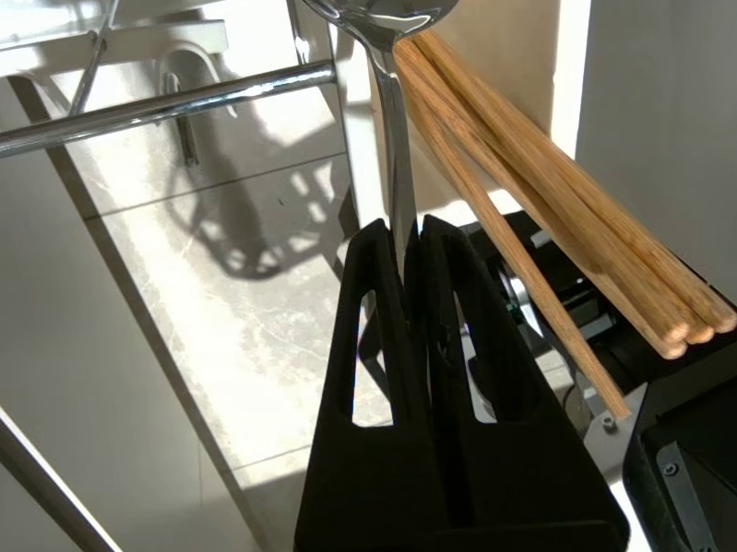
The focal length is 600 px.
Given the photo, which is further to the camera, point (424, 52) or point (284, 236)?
point (284, 236)

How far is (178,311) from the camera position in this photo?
2.969 ft

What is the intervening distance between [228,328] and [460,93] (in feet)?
2.547

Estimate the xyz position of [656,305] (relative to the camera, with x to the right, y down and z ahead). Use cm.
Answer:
(7.8, 0.8, 16.3)

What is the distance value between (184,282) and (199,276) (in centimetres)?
2.4

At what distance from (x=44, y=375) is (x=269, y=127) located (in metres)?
0.407

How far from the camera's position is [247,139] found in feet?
2.554

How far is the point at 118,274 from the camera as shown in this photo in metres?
0.841

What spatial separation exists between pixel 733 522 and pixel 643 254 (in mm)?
336

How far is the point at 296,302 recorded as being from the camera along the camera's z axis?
3.097ft

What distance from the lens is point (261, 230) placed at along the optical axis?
0.858 metres

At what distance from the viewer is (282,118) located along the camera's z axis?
77.1 centimetres

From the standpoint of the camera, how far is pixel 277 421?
1084 mm

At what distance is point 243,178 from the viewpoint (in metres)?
0.808

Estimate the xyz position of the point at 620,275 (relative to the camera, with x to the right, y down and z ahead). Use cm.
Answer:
(7.1, 0.0, 17.0)

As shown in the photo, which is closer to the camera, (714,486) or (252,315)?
(714,486)

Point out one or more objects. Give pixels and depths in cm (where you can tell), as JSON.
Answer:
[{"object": "chopsticks", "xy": [560, 202], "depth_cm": 19.0}, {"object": "dish rack", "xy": [53, 122]}]
